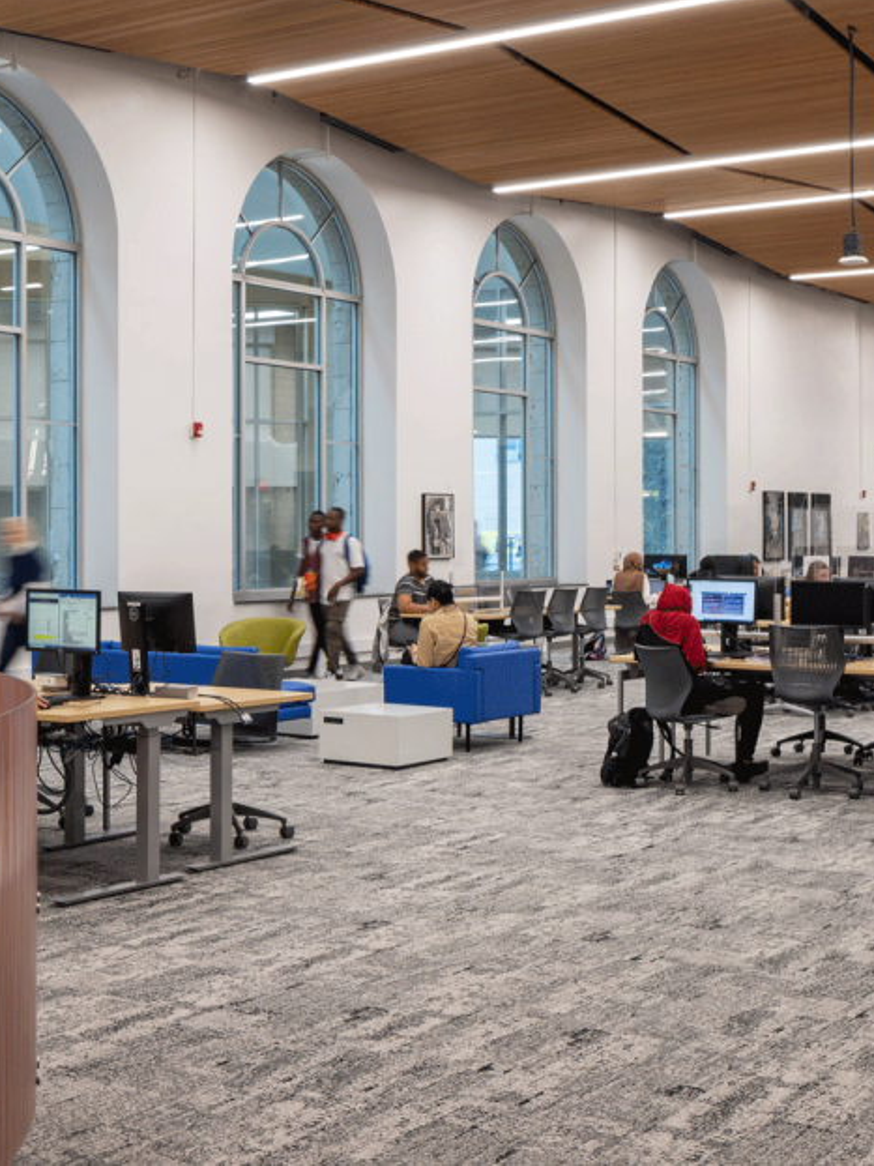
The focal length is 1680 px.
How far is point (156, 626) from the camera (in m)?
7.35
